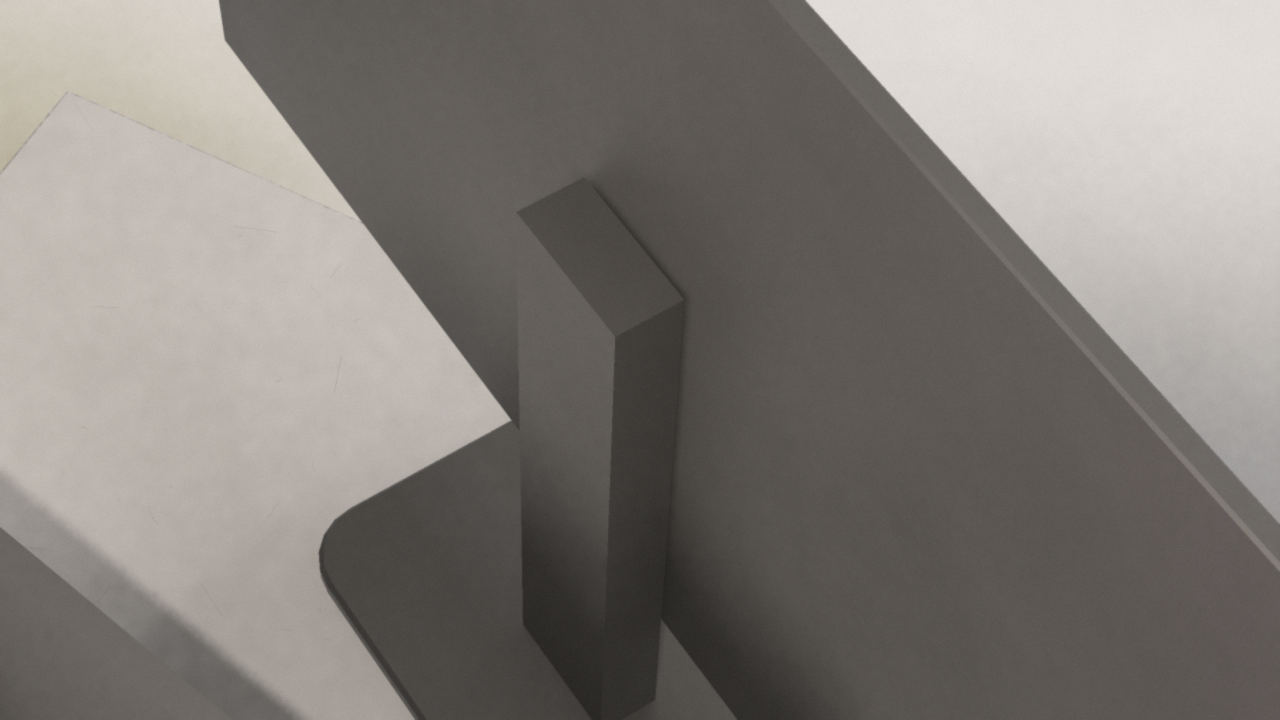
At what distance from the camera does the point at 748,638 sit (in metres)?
0.942

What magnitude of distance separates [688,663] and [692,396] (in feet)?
0.732

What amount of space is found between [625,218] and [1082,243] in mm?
1144

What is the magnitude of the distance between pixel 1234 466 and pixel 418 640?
3.010 feet

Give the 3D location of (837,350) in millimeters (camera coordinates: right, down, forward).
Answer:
(54, -3, 762)

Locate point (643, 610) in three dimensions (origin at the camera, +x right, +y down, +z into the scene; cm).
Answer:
(0.1, 9.0, 99.5)

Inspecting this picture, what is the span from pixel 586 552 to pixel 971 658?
0.695 ft

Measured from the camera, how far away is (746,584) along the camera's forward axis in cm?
91.7

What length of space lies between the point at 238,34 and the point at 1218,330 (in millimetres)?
968

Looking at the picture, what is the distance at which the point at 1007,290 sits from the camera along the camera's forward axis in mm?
659

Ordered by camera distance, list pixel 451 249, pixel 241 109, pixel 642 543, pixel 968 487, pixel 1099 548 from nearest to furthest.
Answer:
pixel 1099 548
pixel 968 487
pixel 642 543
pixel 451 249
pixel 241 109

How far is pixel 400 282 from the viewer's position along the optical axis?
3.875ft

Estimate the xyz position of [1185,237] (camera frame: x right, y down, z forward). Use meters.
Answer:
(0.384, -0.086, 1.959)

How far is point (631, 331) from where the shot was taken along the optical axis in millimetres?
835

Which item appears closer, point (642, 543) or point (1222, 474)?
point (1222, 474)

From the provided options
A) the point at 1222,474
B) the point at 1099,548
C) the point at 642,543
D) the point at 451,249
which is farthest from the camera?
the point at 451,249

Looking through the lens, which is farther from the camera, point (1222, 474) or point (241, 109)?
point (241, 109)

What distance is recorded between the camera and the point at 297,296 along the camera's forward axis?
1.176 meters

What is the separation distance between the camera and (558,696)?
1.065 m

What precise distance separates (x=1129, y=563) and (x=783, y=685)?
278 millimetres

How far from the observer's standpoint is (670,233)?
828 millimetres

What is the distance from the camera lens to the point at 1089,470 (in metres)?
0.666

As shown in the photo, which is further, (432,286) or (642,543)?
(432,286)
